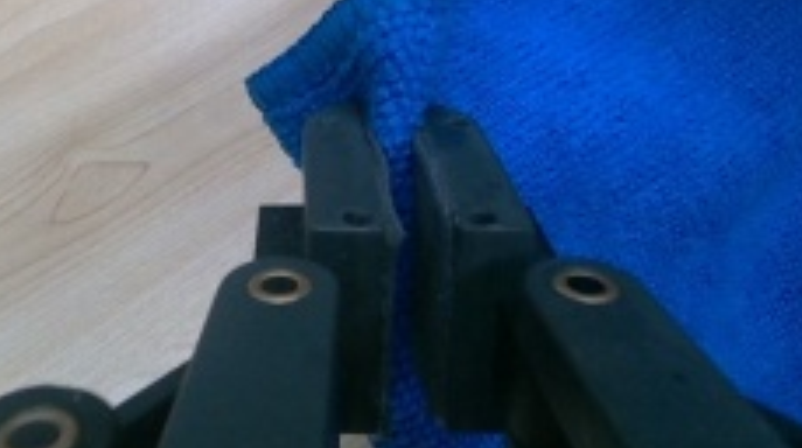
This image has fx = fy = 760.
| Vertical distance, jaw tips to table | 9.8 centimeters |
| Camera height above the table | 19.5 centimeters |
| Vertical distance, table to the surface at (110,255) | 0.0 centimeters |
